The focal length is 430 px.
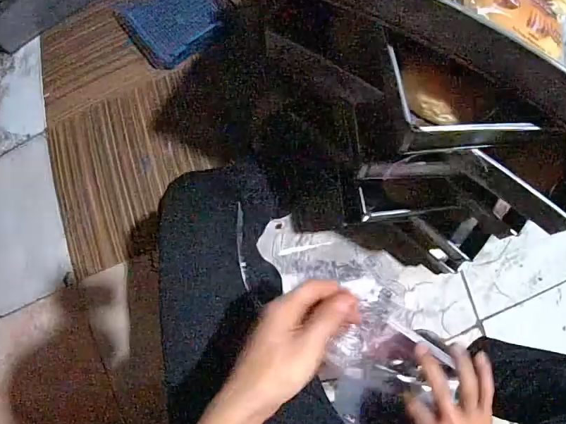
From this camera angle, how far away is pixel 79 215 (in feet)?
2.957

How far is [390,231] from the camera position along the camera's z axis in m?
0.855

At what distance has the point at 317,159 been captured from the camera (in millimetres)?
902

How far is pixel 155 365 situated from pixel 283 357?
1.965 feet

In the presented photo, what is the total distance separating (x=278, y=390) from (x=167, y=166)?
70.7 centimetres

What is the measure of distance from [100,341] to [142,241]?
0.757ft

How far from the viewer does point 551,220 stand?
42.9 cm

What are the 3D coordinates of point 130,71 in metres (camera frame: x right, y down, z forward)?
(-0.373, -0.350, 0.973)

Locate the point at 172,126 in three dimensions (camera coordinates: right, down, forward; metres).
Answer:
(-0.245, -0.193, 0.925)

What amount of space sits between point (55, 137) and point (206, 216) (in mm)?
454

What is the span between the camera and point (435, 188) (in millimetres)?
640

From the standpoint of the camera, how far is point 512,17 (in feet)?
0.962

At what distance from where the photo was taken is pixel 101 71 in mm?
981

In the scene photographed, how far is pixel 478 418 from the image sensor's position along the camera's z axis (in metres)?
0.345

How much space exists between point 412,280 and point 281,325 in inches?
24.15

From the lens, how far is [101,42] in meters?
1.001

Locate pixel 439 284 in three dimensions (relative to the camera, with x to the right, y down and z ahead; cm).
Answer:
(32.4, 14.8, 85.1)
